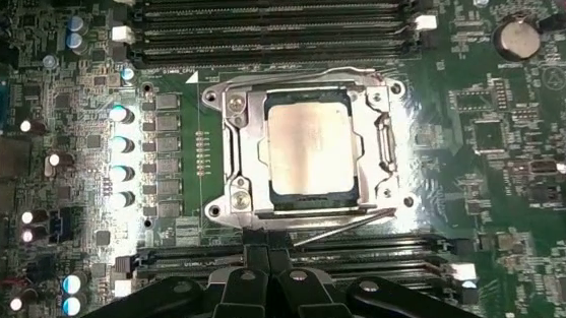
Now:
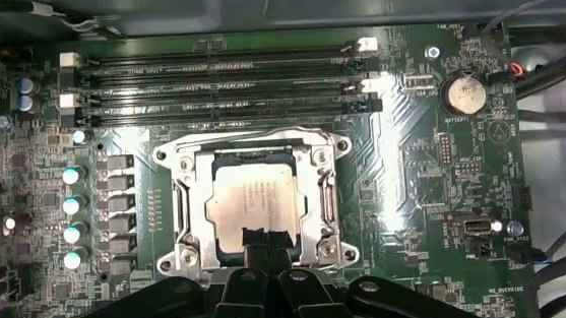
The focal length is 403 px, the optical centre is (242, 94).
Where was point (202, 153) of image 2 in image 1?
[254, 93]
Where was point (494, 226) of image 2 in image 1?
[560, 167]
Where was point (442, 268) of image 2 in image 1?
[505, 218]
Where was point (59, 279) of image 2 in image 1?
[100, 226]
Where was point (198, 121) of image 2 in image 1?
[249, 63]
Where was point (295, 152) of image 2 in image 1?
[349, 92]
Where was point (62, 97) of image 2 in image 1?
[115, 29]
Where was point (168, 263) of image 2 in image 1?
[217, 208]
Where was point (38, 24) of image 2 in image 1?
out of view
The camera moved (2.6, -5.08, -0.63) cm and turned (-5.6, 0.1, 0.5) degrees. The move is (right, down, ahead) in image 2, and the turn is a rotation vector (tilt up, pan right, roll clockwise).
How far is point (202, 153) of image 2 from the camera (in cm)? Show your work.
Same point in image 1: (254, 93)
Lens distortion: small
Corrected for the turn = (254, 93) rotated by (5.6, -0.1, -0.5) degrees = (253, 53)
Disparity in y = 53 - 153 = -100 px
Pixels from centre = 53 - 94 = -41 px
Depth = (focal length × move down - pixels from centre × move ahead) / disparity = (403 × (-5.08) - (-41) × (-0.63)) / (-100) = (-2047.24 - 25.83) / (-100) = -2073.07 / (-100) = 20.7 cm
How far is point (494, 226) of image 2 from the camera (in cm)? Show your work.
Same point in image 1: (560, 167)
Lens distortion: small
Corrected for the turn = (560, 167) rotated by (5.6, -0.1, -0.5) degrees = (555, 124)
Disparity in y = 124 - 226 = -102 px
Pixels from centre = 124 - 94 = 30 px
Depth = (focal length × move down - pixels from centre × move ahead) / disparity = (403 × (-5.08) - 30 × (-0.63)) / (-102) = (-2047.24 - (-18.9)) / (-102) = -2028.34 / (-102) = 19.9 cm
